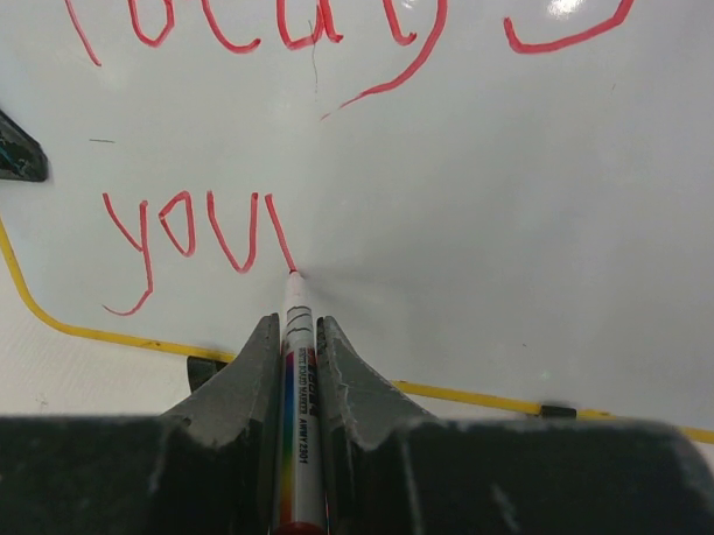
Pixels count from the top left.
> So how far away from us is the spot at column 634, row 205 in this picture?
0.173 meters
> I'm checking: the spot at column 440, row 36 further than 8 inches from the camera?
no
